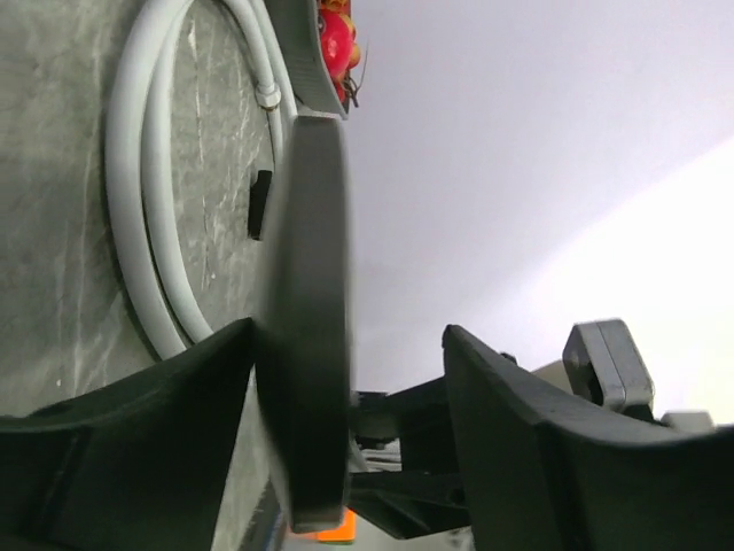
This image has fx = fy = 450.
If I'm looking through this camera, how far away is the spot at pixel 391,264?
=> 97.4cm
Calculate the distance from the spot at pixel 221,302 to the spot at pixel 169,51.
=> 18.6cm
In this picture, how far from the camera is the spot at pixel 109,458?
=> 6.7cm
Which object has the greater depth, the spot at pixel 170,491 or the spot at pixel 606,456?
=> The spot at pixel 170,491
